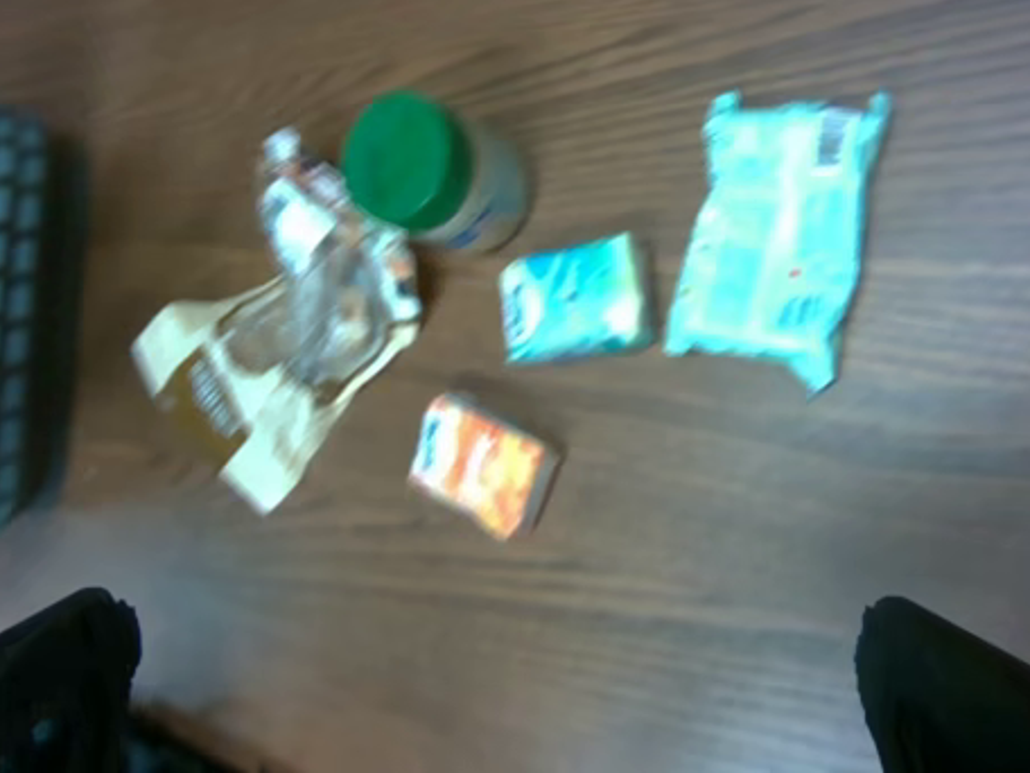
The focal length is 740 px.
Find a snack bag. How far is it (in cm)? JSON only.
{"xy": [484, 466], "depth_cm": 38.5}
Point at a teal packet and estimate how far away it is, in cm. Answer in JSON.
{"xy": [771, 265], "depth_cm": 32.3}
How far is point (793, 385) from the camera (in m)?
0.34
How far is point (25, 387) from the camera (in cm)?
59.1
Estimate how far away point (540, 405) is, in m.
0.40
